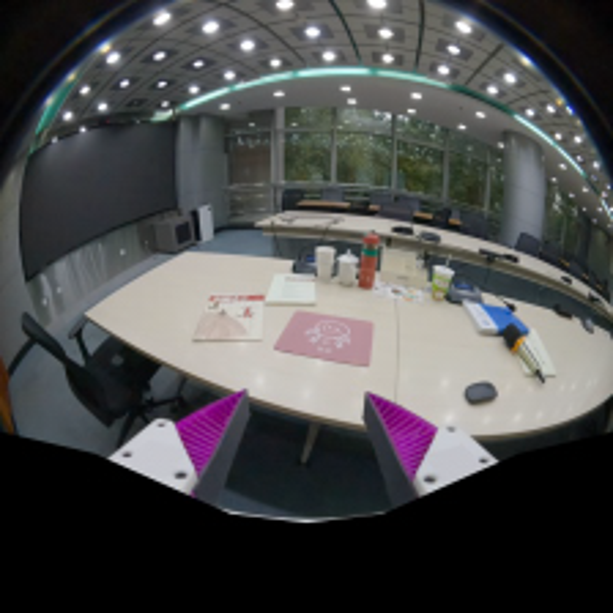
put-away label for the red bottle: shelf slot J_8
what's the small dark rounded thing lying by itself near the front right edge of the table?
a computer mouse
Would you say the red bottle near (370, 264) is behind the dark mouse near (480, 392), depth-wise, from the camera's view? Reply YES or NO.
YES.
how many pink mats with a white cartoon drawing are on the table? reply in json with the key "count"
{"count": 1}
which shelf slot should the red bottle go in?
slot J_8
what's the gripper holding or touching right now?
nothing, it's empty
